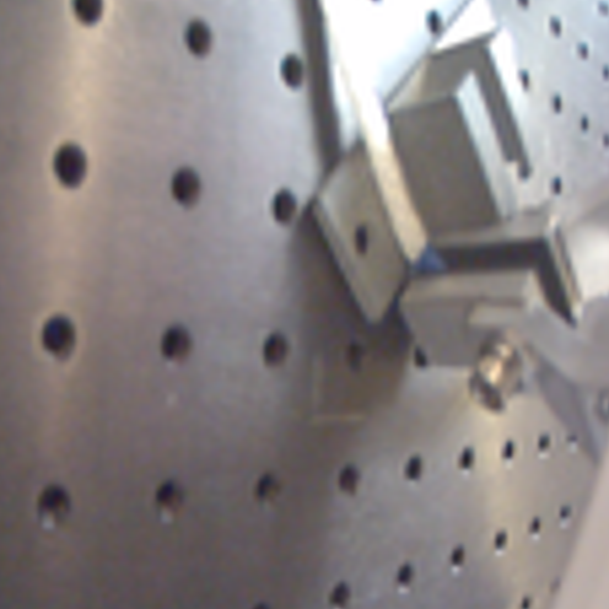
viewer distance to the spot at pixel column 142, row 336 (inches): 4.2
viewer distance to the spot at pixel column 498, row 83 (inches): 5.0
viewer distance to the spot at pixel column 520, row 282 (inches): 4.1
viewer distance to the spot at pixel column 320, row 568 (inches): 5.3
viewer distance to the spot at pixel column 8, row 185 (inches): 3.5
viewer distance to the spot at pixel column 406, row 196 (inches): 5.4
